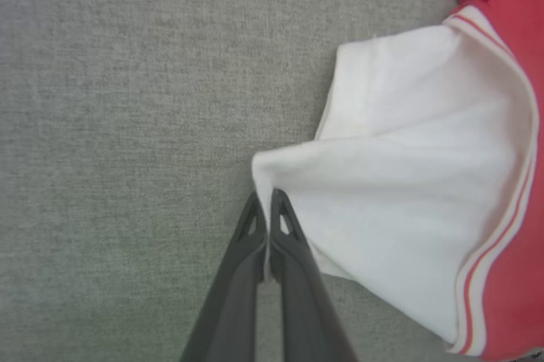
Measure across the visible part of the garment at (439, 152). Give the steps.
Real span ≈ 14.1 cm
Edge pixels: (439, 25), (439, 335)
Span in the image = 335 − 25 = 310 px
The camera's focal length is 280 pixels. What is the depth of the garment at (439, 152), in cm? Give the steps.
Distance from the camera = focal length × real span ÷ span in the image = 280 × 14.1 ÷ 310 = 12.7 cm
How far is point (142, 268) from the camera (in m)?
0.10
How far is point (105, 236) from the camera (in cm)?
10.1
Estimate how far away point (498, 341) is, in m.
0.13
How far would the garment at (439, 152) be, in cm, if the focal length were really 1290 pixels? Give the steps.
Distance from the camera = focal length × real span ÷ span in the image = 1290 × 14.1 ÷ 310 = 58.7 cm
